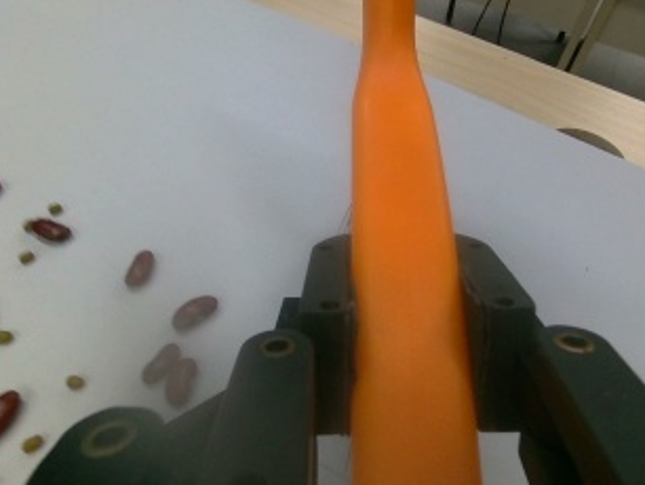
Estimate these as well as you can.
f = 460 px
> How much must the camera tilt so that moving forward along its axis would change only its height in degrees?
~38 degrees
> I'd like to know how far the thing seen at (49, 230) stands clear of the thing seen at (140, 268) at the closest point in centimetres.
~2.9 cm
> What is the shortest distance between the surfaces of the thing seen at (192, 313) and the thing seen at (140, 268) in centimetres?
~1.9 cm
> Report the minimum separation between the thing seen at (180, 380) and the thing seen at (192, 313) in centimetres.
~1.3 cm
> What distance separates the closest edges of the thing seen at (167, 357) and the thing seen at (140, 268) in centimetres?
~2.9 cm
